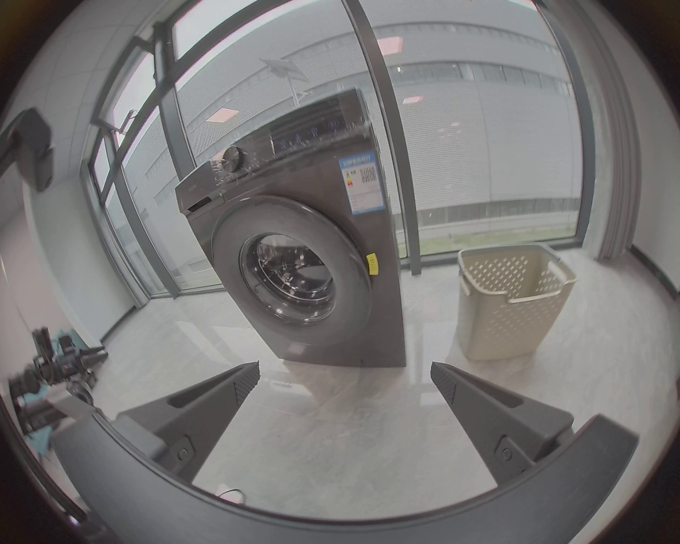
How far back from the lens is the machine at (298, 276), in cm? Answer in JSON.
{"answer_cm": 59}

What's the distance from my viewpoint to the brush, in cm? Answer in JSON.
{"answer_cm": null}

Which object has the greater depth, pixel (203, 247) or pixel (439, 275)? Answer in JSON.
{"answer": "pixel (439, 275)"}

